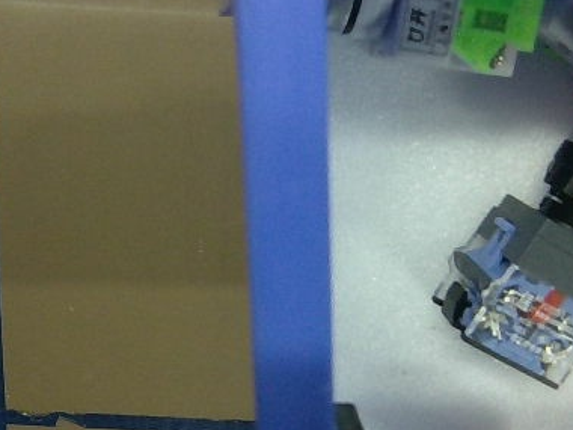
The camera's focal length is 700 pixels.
what depth is the spot at pixel 379,58 at
Measure in cm. Answer: Approximately 35.2 centimeters.
Report the depth difference of the spot at pixel 442,85 with respect to the spot at pixel 439,2. Measure in cm. Answer: Approximately 5.3 centimeters.
I'd like the distance from the camera to the spot at pixel 196,267. Measure in cm. Answer: Approximately 38.0 centimeters.
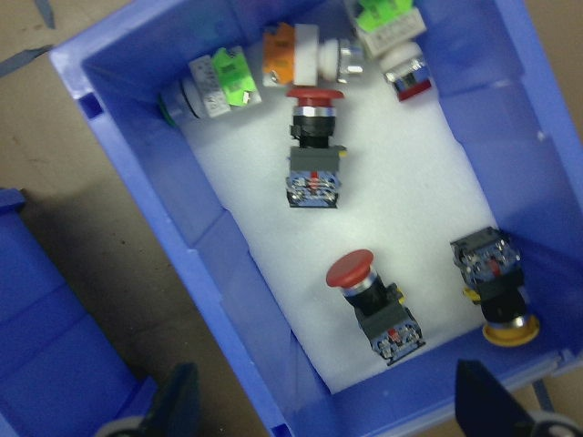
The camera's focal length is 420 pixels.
what depth is the spot at pixel 23,289 at
Measure in cm. Answer: Approximately 30.2 centimeters.
I'd like the distance from the camera to the spot at pixel 380,135. Measure in cm. Answer: Approximately 30.0 centimeters.
